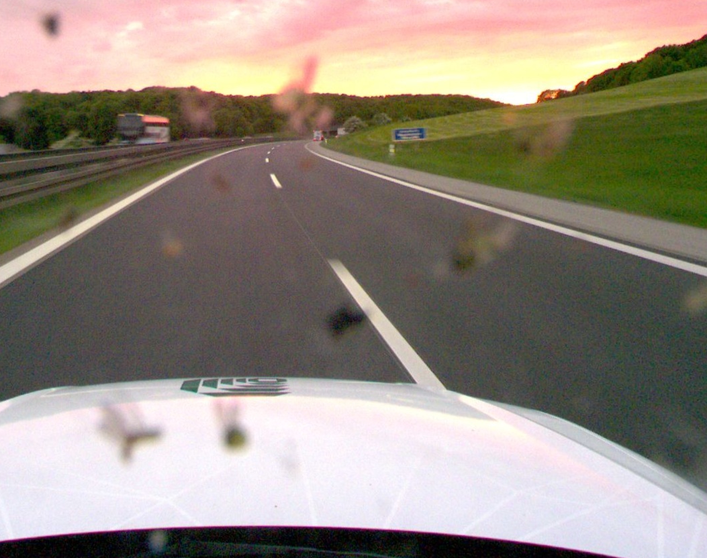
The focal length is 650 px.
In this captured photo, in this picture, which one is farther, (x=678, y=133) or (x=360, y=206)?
(x=678, y=133)

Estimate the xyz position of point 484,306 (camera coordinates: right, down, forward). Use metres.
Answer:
(1.05, 0.20, 6.09)

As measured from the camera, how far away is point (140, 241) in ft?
29.5

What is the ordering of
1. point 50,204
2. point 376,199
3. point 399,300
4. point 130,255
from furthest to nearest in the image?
1. point 376,199
2. point 50,204
3. point 130,255
4. point 399,300

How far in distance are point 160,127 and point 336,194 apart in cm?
5566

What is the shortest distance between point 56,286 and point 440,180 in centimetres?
1617

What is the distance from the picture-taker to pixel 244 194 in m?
16.2

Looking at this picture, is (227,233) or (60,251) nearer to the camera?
(60,251)

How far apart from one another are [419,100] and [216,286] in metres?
35.7

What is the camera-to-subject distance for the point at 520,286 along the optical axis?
698cm

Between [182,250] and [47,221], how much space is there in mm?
3382

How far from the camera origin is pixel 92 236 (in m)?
9.48

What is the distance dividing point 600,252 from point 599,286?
1.96 metres

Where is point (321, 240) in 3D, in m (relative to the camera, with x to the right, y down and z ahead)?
(-0.50, -0.53, 9.39)

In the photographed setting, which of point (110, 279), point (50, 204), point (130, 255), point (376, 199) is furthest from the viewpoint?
point (376, 199)

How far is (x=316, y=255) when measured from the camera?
27.4ft

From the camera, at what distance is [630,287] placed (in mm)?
7037

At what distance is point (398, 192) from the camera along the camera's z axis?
55.4ft

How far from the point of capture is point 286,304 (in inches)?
236

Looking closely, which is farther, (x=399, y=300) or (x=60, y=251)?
(x=60, y=251)

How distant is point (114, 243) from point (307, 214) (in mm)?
4361

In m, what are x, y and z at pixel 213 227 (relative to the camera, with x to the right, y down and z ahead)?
(-2.31, -0.79, 10.48)

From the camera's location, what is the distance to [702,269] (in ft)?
26.4
